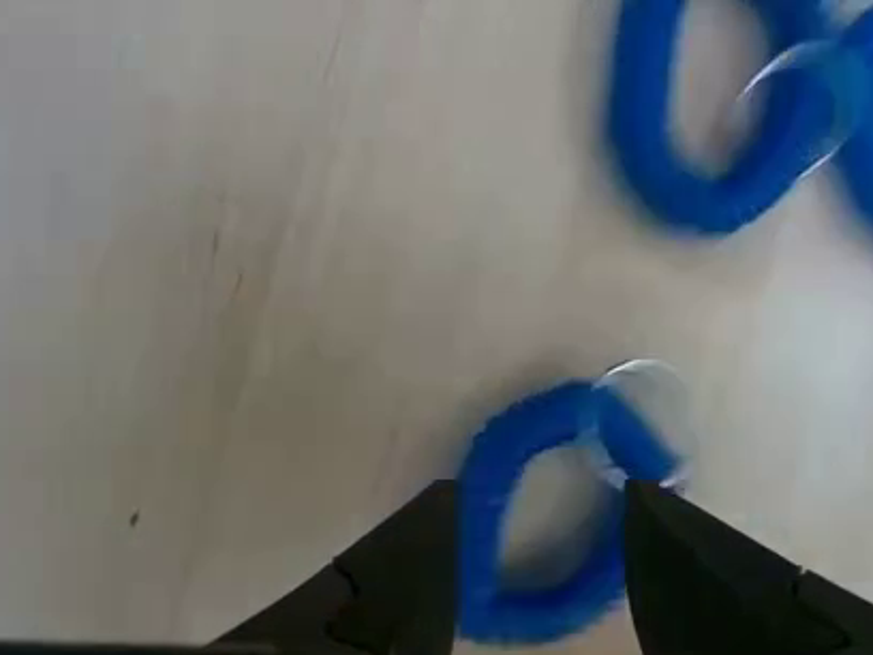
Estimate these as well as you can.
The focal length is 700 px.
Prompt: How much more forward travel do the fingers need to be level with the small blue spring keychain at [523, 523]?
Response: About 0.8 inches.

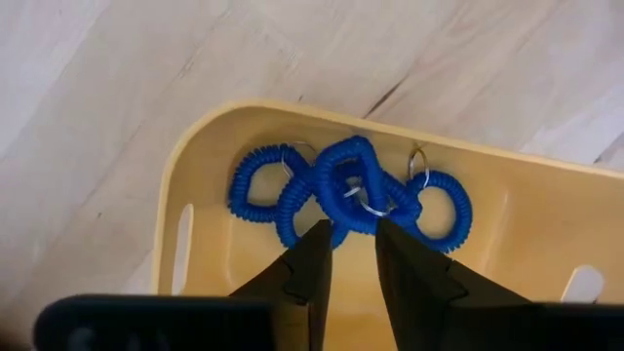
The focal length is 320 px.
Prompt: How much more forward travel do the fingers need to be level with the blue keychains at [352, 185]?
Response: About 3.0 inches.

